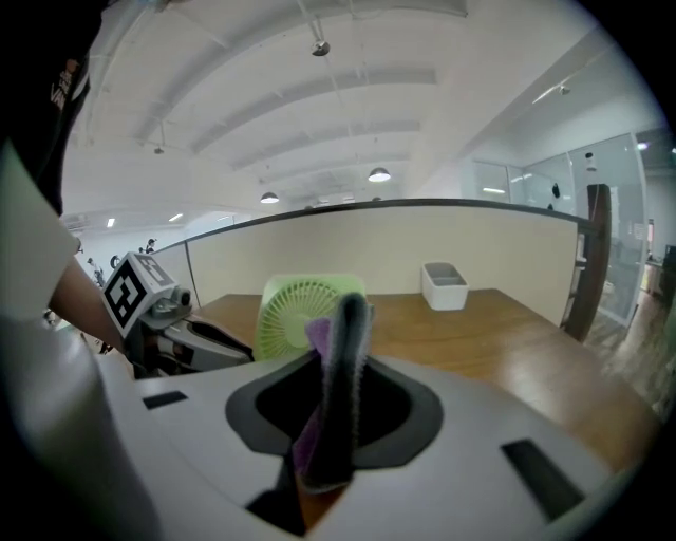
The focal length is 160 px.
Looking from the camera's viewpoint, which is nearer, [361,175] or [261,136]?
[261,136]

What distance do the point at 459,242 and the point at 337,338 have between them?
0.482 m

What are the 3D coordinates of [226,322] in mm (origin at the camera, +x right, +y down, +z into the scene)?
(-298, 138, 356)

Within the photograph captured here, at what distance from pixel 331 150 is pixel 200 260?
436.7 cm

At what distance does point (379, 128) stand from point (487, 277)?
4.226 metres

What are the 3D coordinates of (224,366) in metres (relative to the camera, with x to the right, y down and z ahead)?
(-0.125, 0.104, 0.135)

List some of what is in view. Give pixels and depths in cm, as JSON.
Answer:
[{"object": "fan", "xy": [290, 312], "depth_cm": 17.1}, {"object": "cloth", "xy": [316, 341], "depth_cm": 10.0}]

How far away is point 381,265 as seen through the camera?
0.454 metres

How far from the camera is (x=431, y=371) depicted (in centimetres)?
6.6

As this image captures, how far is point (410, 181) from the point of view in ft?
13.885

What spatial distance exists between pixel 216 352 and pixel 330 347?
0.440ft

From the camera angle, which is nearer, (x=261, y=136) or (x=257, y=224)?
(x=257, y=224)

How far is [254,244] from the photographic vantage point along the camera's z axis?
1.714 feet

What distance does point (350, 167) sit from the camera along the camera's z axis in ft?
13.943

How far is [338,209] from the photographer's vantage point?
448 millimetres

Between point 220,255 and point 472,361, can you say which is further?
point 220,255

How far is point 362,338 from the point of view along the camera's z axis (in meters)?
0.087

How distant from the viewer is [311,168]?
430.9 centimetres
